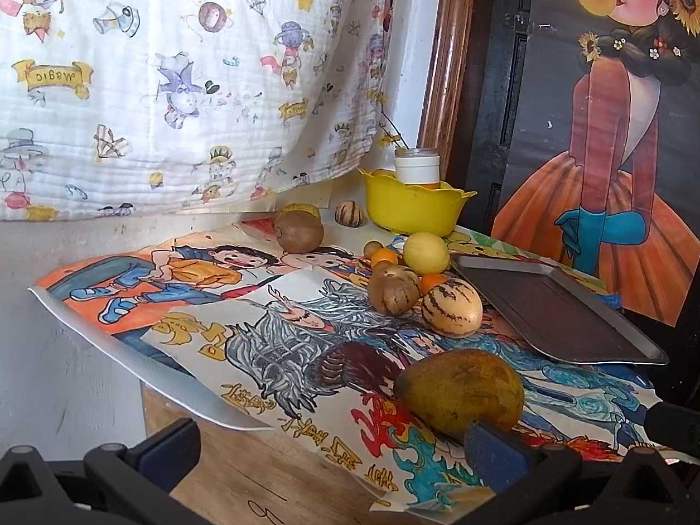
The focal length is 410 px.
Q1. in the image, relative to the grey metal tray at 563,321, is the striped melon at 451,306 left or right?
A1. left

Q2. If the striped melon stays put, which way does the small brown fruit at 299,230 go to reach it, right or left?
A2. right

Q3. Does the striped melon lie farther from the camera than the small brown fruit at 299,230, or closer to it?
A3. closer

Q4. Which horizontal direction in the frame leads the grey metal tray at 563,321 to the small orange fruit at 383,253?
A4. left

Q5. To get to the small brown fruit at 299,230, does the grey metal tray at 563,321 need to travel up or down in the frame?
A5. up

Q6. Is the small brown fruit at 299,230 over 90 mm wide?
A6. no

